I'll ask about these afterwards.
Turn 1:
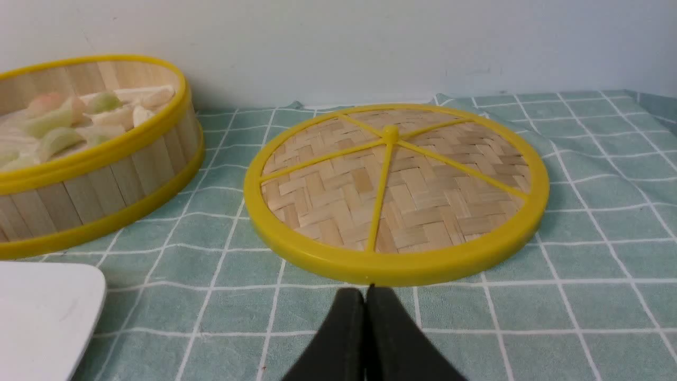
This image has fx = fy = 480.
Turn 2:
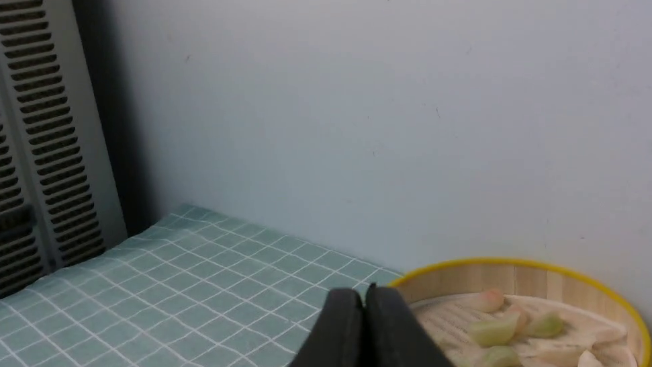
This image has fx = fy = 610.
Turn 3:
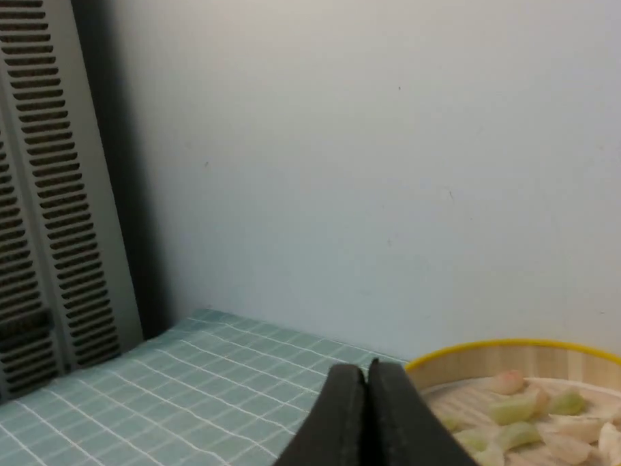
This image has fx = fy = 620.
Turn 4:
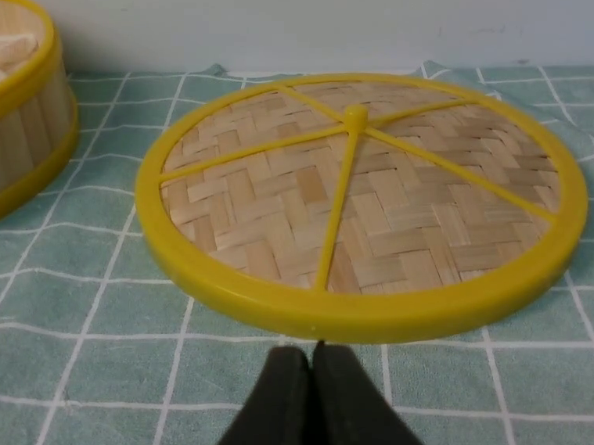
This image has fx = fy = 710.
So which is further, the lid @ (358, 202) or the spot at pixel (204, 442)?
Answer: the lid @ (358, 202)
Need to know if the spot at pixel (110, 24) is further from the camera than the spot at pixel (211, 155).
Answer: yes
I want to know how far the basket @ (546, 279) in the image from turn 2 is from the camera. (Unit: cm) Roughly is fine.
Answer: 63 cm
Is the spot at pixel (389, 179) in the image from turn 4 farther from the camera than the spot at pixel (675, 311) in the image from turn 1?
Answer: yes
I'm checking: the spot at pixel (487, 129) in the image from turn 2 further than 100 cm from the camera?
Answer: no
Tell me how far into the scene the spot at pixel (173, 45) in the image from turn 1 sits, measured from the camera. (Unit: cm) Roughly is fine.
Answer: 50 cm
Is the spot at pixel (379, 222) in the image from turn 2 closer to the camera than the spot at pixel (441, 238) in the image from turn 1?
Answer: no
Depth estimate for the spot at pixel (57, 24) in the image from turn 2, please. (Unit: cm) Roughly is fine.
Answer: 89 cm
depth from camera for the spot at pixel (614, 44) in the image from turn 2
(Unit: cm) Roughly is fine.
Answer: 52 cm
